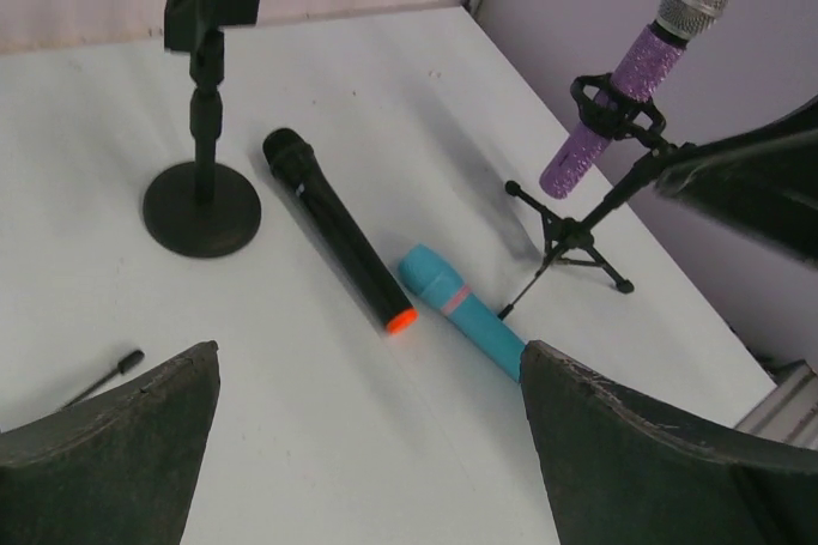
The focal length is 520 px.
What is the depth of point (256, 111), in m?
0.589
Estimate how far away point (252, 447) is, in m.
0.416
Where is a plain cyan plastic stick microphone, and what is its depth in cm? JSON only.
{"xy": [429, 276], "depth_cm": 50.1}
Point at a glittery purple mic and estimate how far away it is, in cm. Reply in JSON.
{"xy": [648, 62], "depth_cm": 45.1}
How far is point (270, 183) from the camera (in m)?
0.546
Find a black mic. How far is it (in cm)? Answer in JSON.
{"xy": [291, 161], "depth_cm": 51.8}
